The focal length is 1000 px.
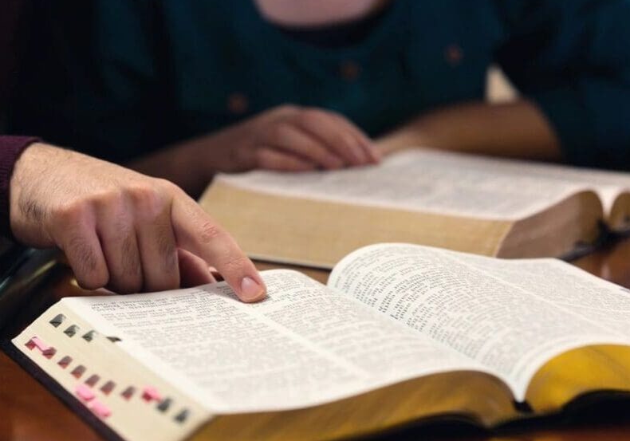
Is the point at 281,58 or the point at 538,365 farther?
the point at 281,58

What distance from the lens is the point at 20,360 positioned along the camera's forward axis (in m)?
0.62

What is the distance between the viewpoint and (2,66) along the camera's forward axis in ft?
4.12

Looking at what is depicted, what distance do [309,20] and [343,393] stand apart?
35.2 inches

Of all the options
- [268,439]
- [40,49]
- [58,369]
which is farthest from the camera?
[40,49]

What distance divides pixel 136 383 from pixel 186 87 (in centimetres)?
83

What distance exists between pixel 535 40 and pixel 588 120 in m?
0.18

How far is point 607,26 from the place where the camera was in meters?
1.43

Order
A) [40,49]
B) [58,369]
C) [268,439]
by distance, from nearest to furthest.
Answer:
[268,439] → [58,369] → [40,49]

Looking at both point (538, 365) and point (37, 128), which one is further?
point (37, 128)

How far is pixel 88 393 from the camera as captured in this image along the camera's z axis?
1.79 ft

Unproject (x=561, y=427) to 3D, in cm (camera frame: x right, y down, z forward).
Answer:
(14, 11, 55)

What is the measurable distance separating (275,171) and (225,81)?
0.28 metres

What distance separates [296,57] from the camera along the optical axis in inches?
51.4

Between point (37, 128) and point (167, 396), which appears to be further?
point (37, 128)

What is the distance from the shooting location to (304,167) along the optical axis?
1.09m

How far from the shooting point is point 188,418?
0.48m

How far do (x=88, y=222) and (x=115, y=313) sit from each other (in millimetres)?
80

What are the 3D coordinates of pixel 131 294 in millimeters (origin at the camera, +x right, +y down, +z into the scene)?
(-124, 50, 678)

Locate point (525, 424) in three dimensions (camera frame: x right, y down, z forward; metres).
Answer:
(0.12, 0.11, 0.55)

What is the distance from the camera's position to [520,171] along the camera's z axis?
109 cm

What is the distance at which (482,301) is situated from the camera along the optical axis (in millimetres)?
633

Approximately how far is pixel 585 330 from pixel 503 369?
0.21 feet
